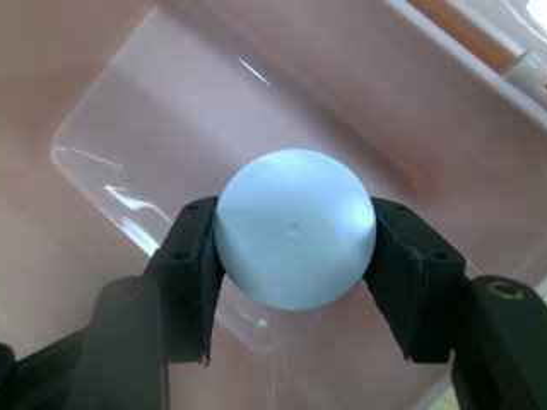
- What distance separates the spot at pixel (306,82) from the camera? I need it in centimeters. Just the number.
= 22.1
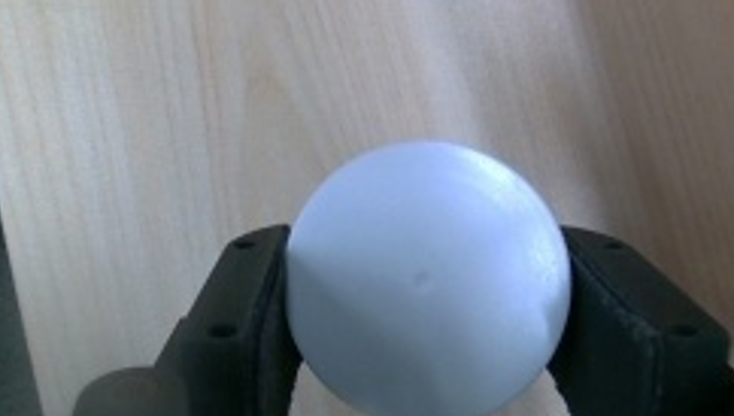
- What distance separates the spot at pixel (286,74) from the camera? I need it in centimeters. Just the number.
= 15.7
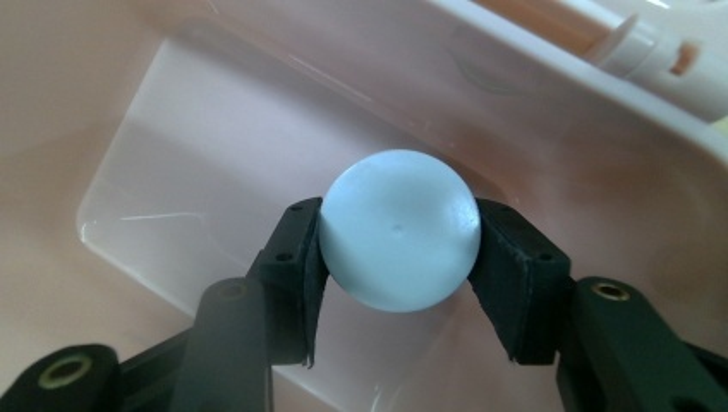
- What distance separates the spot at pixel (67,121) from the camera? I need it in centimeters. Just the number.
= 17.6
